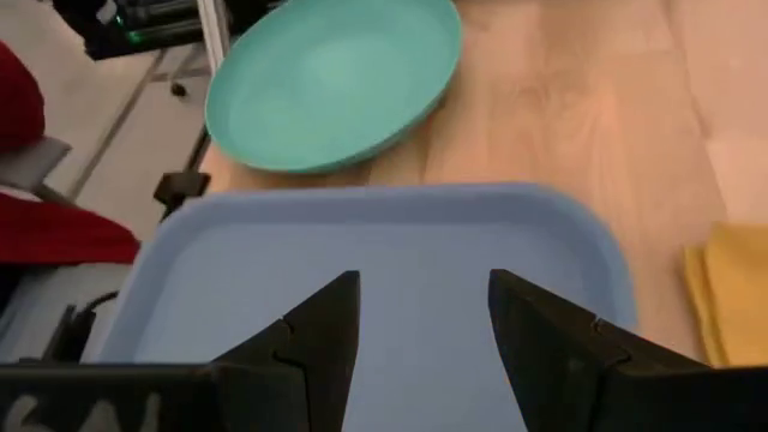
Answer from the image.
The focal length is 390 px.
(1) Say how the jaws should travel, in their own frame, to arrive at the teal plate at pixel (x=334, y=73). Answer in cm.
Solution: left 6.4; up 5.5; forward 33.1
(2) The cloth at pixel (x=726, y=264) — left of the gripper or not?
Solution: no
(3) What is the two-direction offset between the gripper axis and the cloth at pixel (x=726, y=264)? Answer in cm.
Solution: right 17.1; down 3.9
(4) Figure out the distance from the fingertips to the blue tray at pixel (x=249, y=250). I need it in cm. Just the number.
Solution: 24.1
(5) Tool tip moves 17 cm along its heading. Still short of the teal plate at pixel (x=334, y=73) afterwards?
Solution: yes
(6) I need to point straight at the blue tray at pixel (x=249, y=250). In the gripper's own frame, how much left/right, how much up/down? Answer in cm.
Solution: left 12.2; down 8.0
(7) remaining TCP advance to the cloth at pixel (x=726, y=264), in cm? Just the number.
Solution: 8.8
